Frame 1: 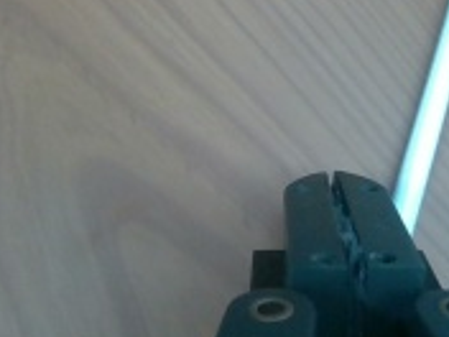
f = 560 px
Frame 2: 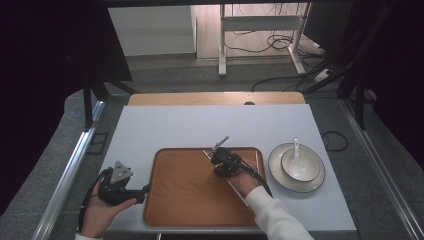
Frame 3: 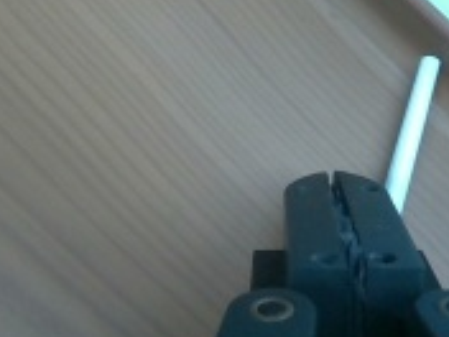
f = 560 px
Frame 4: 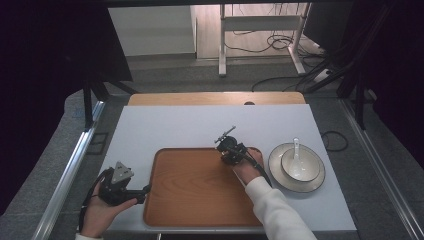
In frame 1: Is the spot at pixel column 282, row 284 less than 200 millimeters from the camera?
yes

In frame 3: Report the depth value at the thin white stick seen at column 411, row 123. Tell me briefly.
114 millimeters, roughly.

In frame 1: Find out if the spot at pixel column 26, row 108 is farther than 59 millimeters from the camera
yes

